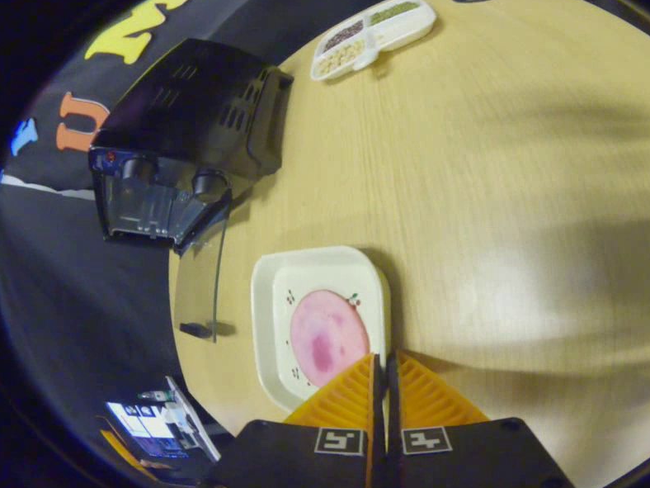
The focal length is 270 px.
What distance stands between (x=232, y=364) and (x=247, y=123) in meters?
0.352

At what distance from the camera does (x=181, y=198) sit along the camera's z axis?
468 millimetres

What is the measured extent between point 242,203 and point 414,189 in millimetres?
246

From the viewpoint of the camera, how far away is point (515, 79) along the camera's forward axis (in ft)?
0.347

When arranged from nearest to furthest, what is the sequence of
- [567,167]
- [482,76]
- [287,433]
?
[287,433] → [567,167] → [482,76]

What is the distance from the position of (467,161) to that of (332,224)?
11.2cm

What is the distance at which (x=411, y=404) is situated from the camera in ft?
0.283

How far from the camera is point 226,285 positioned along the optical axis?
13.79 inches

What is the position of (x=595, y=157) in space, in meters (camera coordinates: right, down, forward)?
(0.130, -0.054, 0.073)

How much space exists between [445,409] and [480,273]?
0.258ft

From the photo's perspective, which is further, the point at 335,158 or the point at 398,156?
the point at 335,158

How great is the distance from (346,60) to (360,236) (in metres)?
0.211

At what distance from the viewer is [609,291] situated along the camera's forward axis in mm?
66

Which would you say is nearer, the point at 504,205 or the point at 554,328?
the point at 554,328

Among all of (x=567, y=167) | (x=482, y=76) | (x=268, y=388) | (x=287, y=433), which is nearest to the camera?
(x=287, y=433)

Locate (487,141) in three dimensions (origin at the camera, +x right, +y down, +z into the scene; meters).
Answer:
(0.089, -0.069, 0.122)

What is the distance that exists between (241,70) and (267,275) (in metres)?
0.290

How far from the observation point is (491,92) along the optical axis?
119 mm

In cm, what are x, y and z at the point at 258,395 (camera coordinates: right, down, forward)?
(-9.5, 21.1, 27.8)

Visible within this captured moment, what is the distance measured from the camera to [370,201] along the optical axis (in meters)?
0.179

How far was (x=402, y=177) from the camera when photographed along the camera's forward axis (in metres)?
0.162

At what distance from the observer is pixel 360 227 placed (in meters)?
0.183

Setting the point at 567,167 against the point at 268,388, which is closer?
the point at 567,167
